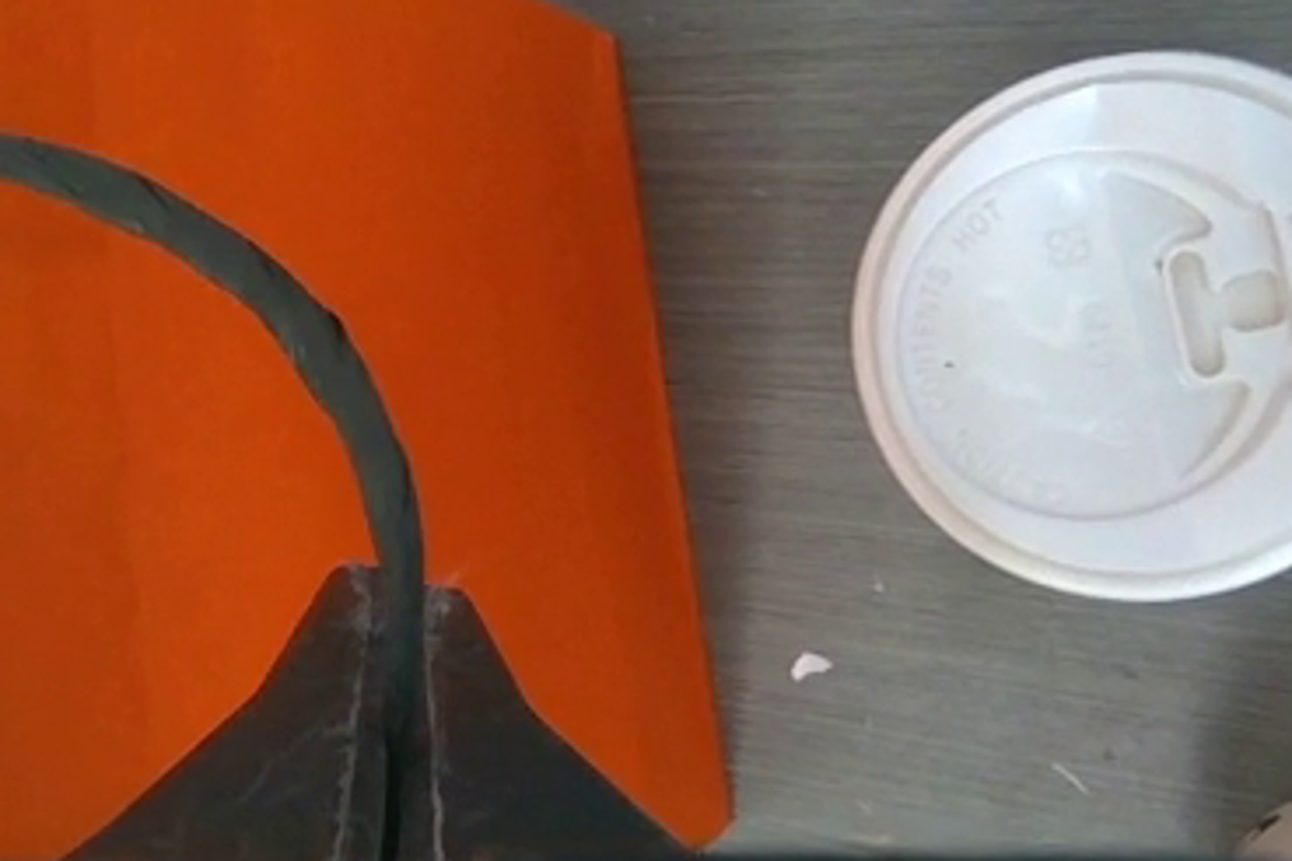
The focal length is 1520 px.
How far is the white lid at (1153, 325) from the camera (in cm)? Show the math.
Actual size: about 8.6 cm
Endpoints: (1153, 54), (1153, 596)
Apparent size = 596 - 54 = 542 px
Distance = focal length * actual size / apparent size = 1520 * 8.6 / 542 = 24.1 cm
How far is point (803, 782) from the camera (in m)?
0.39
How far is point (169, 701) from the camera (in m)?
0.20
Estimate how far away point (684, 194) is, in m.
0.39
